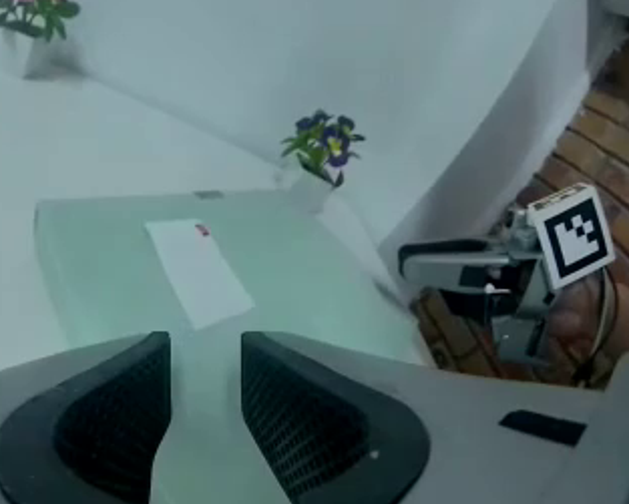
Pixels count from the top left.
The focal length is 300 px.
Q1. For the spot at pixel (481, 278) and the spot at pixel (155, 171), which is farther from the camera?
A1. The spot at pixel (155, 171).

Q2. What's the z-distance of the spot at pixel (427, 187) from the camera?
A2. 0.564 m.

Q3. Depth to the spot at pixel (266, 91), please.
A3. 0.488 m.

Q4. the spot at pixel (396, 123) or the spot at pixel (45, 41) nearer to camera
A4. The spot at pixel (45, 41).

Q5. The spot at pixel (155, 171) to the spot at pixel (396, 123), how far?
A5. 0.497 m.

